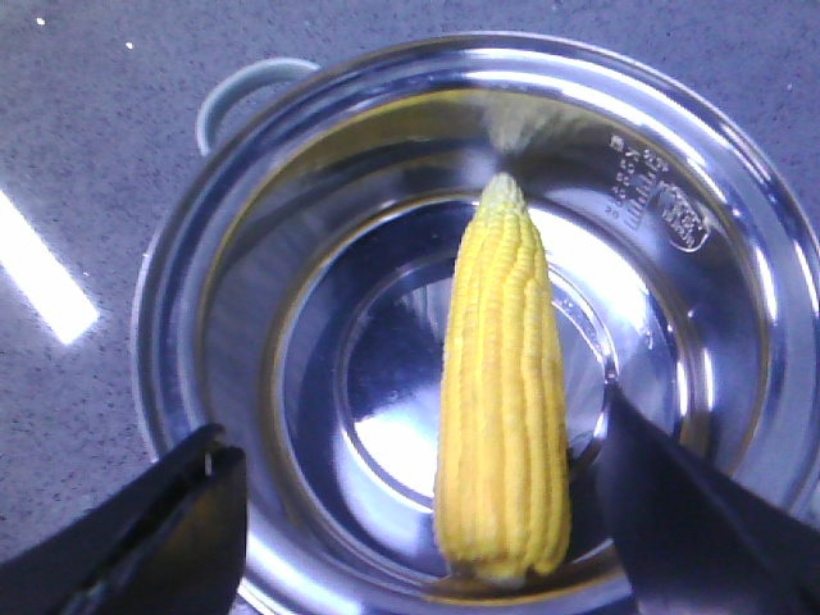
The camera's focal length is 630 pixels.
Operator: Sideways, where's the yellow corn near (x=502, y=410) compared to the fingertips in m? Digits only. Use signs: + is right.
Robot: 0.032
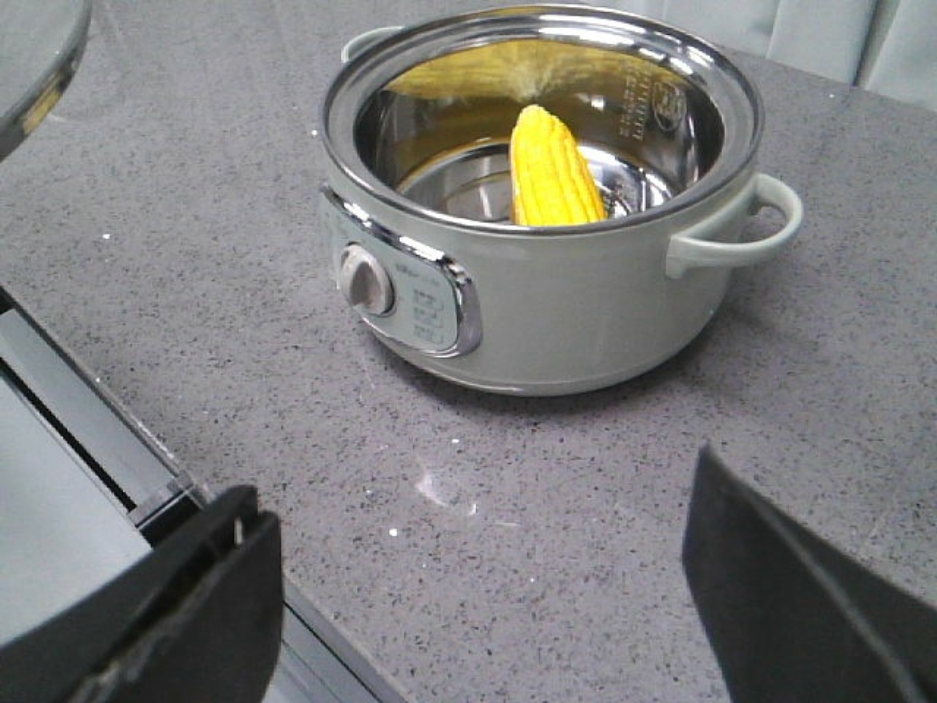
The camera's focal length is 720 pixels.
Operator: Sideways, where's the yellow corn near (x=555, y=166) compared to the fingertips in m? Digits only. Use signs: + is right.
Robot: 0.049
